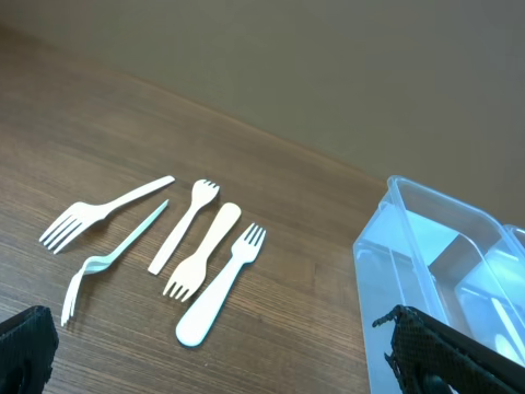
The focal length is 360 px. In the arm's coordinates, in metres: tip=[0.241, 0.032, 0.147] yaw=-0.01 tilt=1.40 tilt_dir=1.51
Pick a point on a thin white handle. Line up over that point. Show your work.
Thin white handle: pixel (195, 324)
Where the gripper would land: below the image
Gap right in the image ~ 0.030 m
Gap up in the image ~ 0.107 m
Image right, in the arm's axes = (cos(yaw), sin(yaw)) = (cos(-0.01), sin(-0.01)) = (1.000, -0.010)
Image up, in the arm's axes = (-sin(yaw), cos(yaw)) = (0.010, 1.000)
Move = gap right * image right + gap up * image up = 0.030 * (1.000, -0.010) + 0.107 * (0.010, 1.000) = (0.031, 0.107) m
Target = tip + move = (0.241, 0.032) + (0.031, 0.107) = (0.272, 0.139) m
Length of the move = sqrt(0.031**2 + 0.107**2) = 0.111 m
Lined up before moving (within 0.02 m)? 0.111 >= 0.02, so no
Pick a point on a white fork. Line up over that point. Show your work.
White fork: pixel (83, 213)
Where the gripper would land: below the image
Gap right in the image ~ -0.082 m
Gap up in the image ~ 0.187 m
Image right, in the arm's axes = (cos(yaw), sin(yaw)) = (cos(-0.01), sin(-0.01)) = (1.000, -0.010)
Image up, in the arm's axes = (-sin(yaw), cos(yaw)) = (0.010, 1.000)
Move = gap right * image right + gap up * image up = -0.082 * (1.000, -0.010) + 0.187 * (0.010, 1.000) = (-0.080, 0.188) m
Target = tip + move = (0.241, 0.032) + (-0.080, 0.188) = (0.161, 0.220) m
Length of the move = sqrt((-0.080)**2 + 0.188**2) = 0.204 m
Lined up before moving (within 0.02 m)? 0.204 >= 0.02, so no
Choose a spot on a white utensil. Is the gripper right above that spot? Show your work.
White utensil: pixel (205, 192)
Where the gripper would land: below the image
Gap right in the image ~ 0.027 m
Gap up in the image ~ 0.277 m
Image right, in the arm's axes = (cos(yaw), sin(yaw)) = (cos(-0.01), sin(-0.01)) = (1.000, -0.010)
Image up, in the arm's axes = (-sin(yaw), cos(yaw)) = (0.010, 1.000)
Move = gap right * image right + gap up * image up = 0.027 * (1.000, -0.010) + 0.277 * (0.010, 1.000) = (0.030, 0.277) m
Target = tip + move = (0.241, 0.032) + (0.030, 0.277) = (0.271, 0.309) m
Length of the move = sqrt(0.030**2 + 0.277**2) = 0.279 m
Lined up (within 0.02 m)? 0.279 >= 0.02, so no
